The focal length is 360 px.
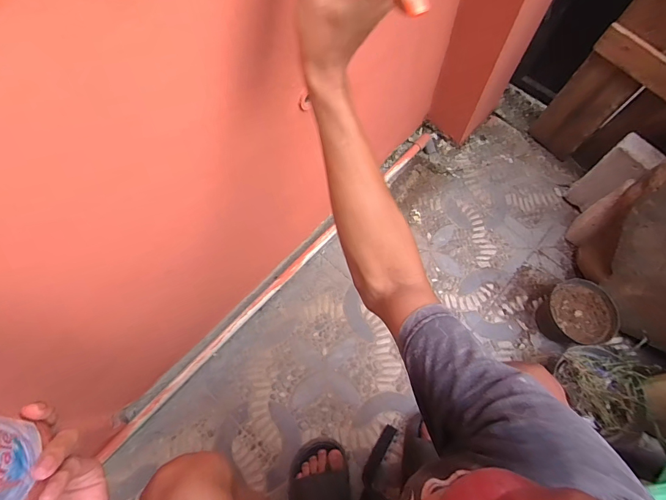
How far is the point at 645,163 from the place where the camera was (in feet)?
2.524

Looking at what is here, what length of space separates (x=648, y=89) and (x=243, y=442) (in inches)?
44.53

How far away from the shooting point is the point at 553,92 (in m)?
0.981

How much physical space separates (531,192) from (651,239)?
0.354 m

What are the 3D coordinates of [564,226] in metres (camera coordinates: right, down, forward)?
(0.617, -0.061, 0.938)

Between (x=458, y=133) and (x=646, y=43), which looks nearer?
(x=646, y=43)

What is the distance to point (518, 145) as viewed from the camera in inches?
41.25

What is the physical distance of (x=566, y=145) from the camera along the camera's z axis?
998 mm

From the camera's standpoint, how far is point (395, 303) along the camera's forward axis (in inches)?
15.37

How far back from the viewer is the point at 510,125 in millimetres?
1079

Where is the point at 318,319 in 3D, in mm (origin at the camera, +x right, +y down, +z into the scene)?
(-33, 164, 844)

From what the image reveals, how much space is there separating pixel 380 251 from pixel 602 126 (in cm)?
85.9

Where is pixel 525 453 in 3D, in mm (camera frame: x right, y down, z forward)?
(130, 137, 237)

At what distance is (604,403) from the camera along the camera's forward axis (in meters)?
0.692

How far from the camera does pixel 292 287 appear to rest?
0.874 metres

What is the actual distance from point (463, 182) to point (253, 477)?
875mm

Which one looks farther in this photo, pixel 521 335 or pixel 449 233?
pixel 449 233

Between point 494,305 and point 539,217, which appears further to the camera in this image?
point 539,217

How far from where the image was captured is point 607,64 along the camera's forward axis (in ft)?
2.572

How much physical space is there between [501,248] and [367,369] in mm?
467

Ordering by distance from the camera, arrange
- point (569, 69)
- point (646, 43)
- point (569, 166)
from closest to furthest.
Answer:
point (646, 43), point (569, 69), point (569, 166)

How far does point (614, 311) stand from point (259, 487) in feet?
2.746

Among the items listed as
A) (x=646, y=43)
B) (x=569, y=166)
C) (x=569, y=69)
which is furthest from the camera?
(x=569, y=166)
